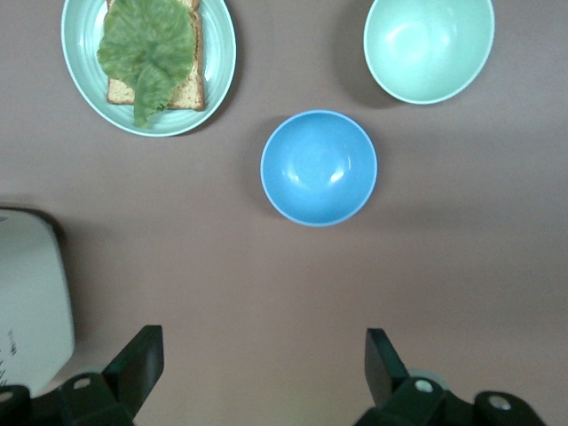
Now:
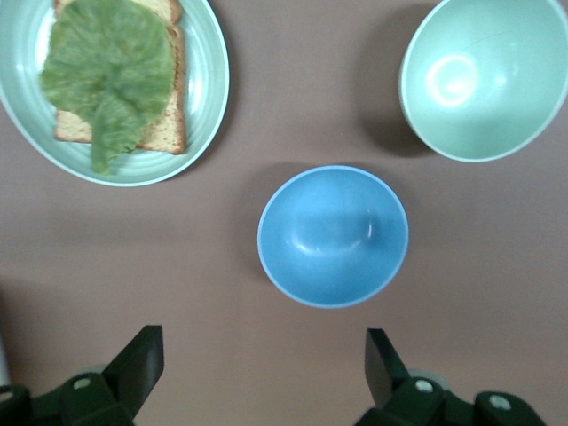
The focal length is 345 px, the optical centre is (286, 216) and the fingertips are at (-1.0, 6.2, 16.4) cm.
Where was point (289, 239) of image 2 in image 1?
[286, 171]
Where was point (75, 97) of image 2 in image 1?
[123, 68]
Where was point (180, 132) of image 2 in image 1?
[200, 93]
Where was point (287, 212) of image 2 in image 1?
[283, 149]
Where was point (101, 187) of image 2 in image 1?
[141, 138]
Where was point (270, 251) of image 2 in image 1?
[271, 182]
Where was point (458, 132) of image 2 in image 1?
[414, 82]
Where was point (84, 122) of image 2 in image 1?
[129, 87]
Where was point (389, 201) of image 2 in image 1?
[360, 138]
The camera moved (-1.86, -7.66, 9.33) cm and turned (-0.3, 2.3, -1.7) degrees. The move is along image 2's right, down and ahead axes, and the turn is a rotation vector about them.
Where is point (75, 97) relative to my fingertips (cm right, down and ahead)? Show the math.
Match in image 1: (123, 68)
Lens distortion: small
Without the rotation = (123, 68) rotated by (0.3, -2.3, 1.7) degrees = (110, 58)
Parallax in y = 58 - 97 = -39 px
Pixels from centre = 58 - 216 = -158 px
Depth = (focal length · move down - pixels from centre · move ahead) / parallax = (345 · (-7.66) - (-158) · 9.33) / (-39) = (-2642.7 - (-1474.14)) / (-39) = -1168.56 / (-39) = 30.0 cm
Right of the camera ≈ -18.6 cm
Down from the camera ≈ -10.5 cm
Offset = (right, down, depth) - fingertips = (-18.6, -10.5, 30.0) - (-1.0, 6.2, 16.4) = (-17.6, -16.7, 13.6) cm
Would the fingertips close on that exact spot? no
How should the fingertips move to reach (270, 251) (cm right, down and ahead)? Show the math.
Match in image 1: (271, 182)
Lens distortion: small
Without the rotation = (271, 182) rotated by (0.3, -2.3, 1.7) degrees = (258, 179)
Parallax in y = 179 - 251 = -72 px
Pixels from centre = 179 - 216 = -37 px
Depth = (focal length · move down - pixels from centre · move ahead) / parallax = (345 · (-7.66) - (-37) · 9.33) / (-72) = (-2642.7 - (-345.21)) / (-72) = -2297.49 / (-72) = 31.9 cm
Right of the camera = (x - centre x) · depth / focal length = (270 - 286) · 31.9 / 345 = -1.5 cm
Down from the camera = (y - centre y) · depth / focal length = (251 - 216) · 31.9 / 345 = 3.2 cm
Offset = (right, down, depth) - fingertips = (-1.5, 3.2, 31.9) - (-1.0, 6.2, 16.4) = (-0.5, -3.0, 15.5) cm
Would the fingertips close on that exact spot? no
